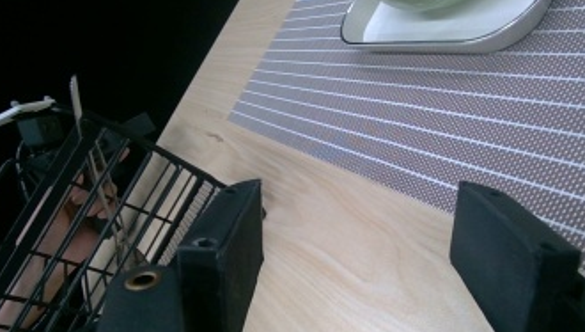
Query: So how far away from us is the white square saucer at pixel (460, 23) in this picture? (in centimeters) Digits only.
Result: 22.3
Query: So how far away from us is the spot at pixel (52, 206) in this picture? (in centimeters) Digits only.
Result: 21.1
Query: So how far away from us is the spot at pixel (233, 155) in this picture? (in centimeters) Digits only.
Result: 37.5
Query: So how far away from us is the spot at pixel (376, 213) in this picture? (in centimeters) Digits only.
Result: 21.1
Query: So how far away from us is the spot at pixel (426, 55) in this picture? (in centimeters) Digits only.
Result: 23.7
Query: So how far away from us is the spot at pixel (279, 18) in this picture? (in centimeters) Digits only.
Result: 44.4
